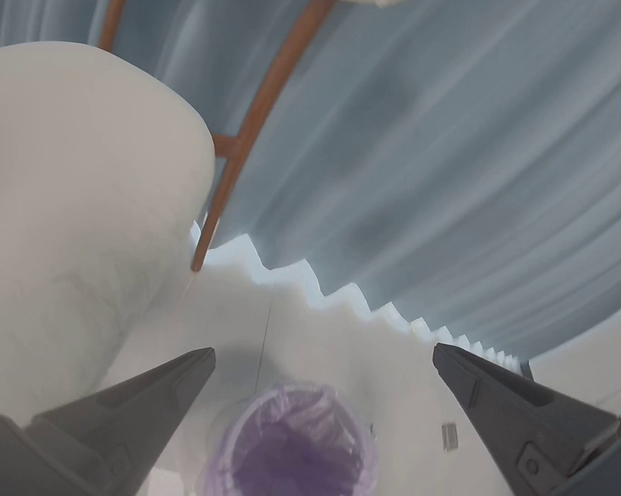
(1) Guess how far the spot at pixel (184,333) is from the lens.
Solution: ~48.8 centimeters
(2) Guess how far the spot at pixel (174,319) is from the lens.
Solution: ~49.0 centimeters
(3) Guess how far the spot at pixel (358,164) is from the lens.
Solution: ~41.1 centimeters
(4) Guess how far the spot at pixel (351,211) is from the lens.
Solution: ~57.3 centimeters
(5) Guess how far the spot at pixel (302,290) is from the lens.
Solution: ~75.4 centimeters
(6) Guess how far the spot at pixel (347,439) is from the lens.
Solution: ~31.5 centimeters
